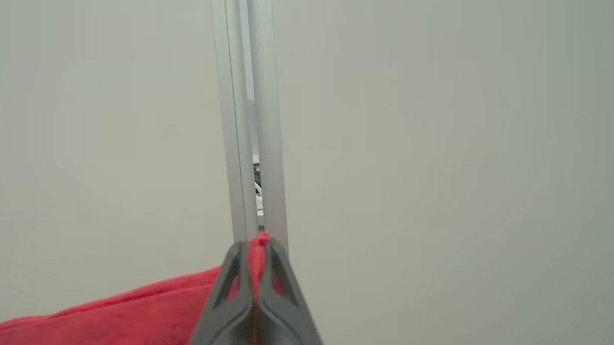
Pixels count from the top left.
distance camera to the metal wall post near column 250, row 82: 516 mm
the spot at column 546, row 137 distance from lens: 492 mm
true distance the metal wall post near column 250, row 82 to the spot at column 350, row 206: 215 mm
